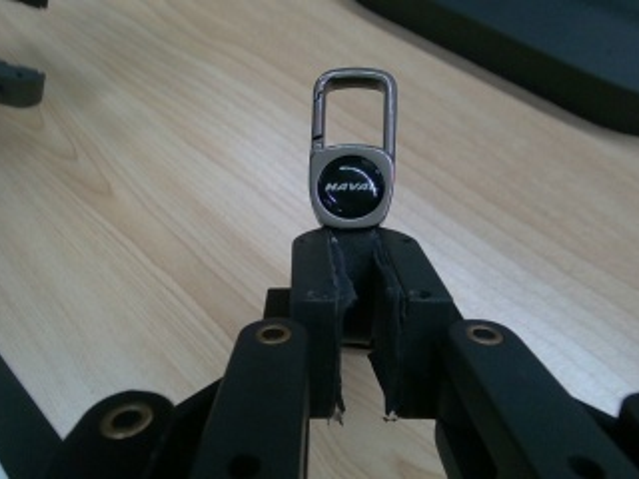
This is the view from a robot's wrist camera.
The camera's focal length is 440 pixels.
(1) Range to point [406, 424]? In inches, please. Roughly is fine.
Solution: 8 inches.
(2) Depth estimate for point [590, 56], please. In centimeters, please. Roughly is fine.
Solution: 26 centimeters.
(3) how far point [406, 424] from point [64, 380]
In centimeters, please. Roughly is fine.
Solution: 17 centimeters.
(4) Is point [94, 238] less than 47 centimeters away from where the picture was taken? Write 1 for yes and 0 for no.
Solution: 1
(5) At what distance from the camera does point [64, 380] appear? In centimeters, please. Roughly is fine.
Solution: 22 centimeters.
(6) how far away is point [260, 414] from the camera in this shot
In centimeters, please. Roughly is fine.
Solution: 5 centimeters.
